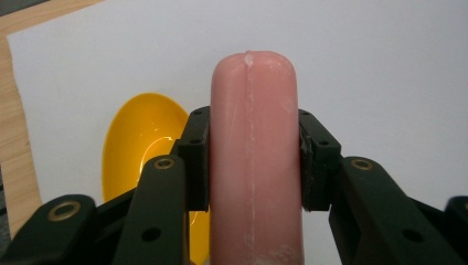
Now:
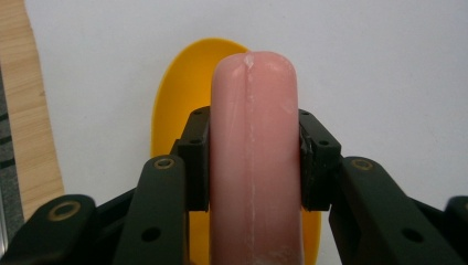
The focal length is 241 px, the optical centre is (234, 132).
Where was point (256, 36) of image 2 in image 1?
[195, 82]
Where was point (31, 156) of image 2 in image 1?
[18, 194]
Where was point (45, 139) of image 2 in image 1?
[31, 179]
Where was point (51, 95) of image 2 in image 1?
[34, 143]
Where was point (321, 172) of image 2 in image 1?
on the gripper
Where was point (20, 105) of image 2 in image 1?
[10, 154]
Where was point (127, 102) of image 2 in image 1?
[95, 142]
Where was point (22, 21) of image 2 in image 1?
[12, 87]
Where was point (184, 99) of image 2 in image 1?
[131, 137]
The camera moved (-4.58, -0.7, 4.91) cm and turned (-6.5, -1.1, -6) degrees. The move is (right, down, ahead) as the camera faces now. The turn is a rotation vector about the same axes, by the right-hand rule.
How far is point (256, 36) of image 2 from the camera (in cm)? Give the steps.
Same point in image 1: (195, 82)
Lens distortion: small
Corrected for the turn = (195, 82) rotated by (6.5, 1.1, 6) degrees = (206, 49)
Shift in x = 206 - 256 = -50 px
Pixels from centre = 206 - 234 = -28 px
Depth = (focal length × move right - pixels from centre × move ahead) / shift = (241 × (-4.58) - (-28) × 4.91) / (-50) = (-1103.78 - (-137.48)) / (-50) = -966.3 / (-50) = 19.3 cm
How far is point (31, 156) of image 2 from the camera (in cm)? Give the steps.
Same point in image 1: (18, 194)
Lens distortion: small
Corrected for the turn = (18, 194) rotated by (6.5, 1.1, 6) degrees = (26, 143)
Shift in y = 143 - 156 = -13 px
Pixels from centre = 143 - 132 = 11 px
Depth = (focal length × move down - pixels from centre × move ahead) / shift = (241 × (-0.7) - 11 × 4.91) / (-13) = (-168.7 - 54.01) / (-13) = -222.71 / (-13) = 17.1 cm
